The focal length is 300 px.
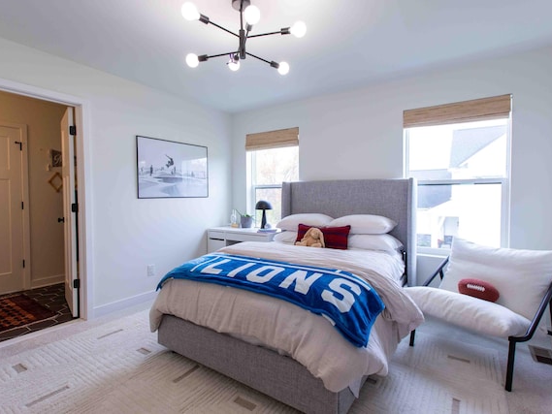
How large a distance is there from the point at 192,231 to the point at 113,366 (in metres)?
2.06

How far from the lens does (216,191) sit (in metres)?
4.33

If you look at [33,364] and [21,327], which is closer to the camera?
[33,364]

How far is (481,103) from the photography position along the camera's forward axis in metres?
2.77

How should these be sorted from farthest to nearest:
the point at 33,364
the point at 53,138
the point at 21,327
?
the point at 53,138
the point at 21,327
the point at 33,364

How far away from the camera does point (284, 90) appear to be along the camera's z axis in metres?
3.52

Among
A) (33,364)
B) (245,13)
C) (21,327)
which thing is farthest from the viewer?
(21,327)

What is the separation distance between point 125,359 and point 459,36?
11.6 ft

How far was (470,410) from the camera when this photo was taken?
166 centimetres

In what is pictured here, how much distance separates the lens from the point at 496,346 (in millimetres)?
2376

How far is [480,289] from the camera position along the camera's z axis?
231 centimetres

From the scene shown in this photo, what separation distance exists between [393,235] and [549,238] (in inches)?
49.2

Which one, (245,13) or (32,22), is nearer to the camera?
(245,13)

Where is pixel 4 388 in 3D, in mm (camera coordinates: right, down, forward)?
(-1709, 1142, 1865)

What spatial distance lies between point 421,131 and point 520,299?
1.81 metres

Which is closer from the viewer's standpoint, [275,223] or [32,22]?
[32,22]

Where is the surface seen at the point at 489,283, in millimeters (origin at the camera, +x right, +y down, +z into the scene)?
(1694, 608, 2356)

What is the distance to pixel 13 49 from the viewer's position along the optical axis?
241 centimetres

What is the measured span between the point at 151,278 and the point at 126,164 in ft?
4.43

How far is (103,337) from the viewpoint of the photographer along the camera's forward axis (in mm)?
2525

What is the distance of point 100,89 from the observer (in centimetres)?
296

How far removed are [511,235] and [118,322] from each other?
147 inches

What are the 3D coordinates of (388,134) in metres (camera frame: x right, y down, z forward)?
(1.24, -0.80, 3.27)
